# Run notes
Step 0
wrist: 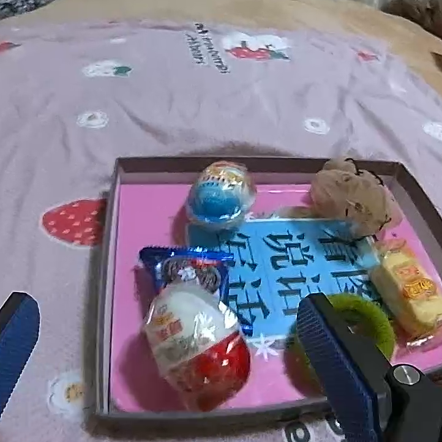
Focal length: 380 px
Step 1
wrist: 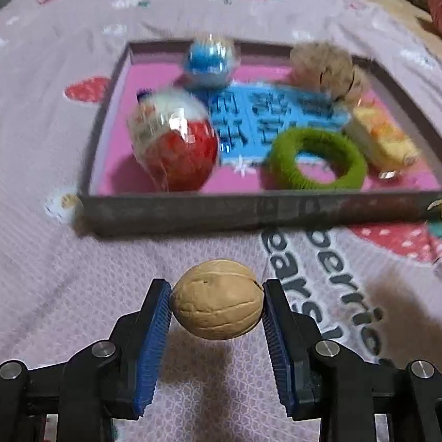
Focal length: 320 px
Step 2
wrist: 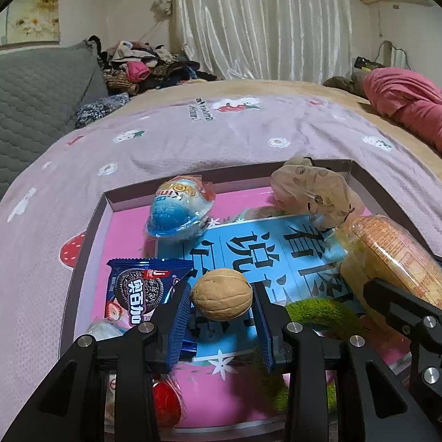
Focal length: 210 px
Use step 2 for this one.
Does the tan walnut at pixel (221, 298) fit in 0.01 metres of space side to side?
Nope
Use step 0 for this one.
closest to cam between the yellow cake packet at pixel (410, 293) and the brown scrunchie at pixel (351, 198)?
The yellow cake packet is closer.
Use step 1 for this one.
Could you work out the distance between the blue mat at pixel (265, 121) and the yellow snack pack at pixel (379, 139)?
Around 0.101 metres.
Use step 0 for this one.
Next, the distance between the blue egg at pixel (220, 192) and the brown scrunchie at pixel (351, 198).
roughly 0.111 metres
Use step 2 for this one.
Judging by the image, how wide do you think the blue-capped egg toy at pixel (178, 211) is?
roughly 0.047 metres
